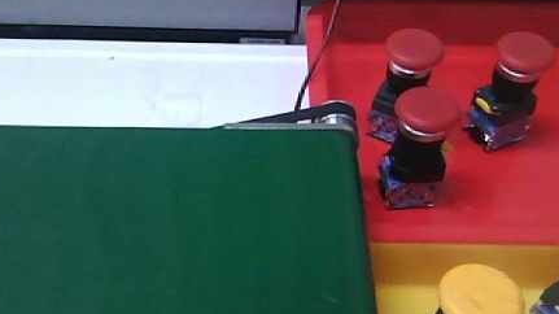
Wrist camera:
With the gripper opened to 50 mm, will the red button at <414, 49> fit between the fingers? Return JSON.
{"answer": true}
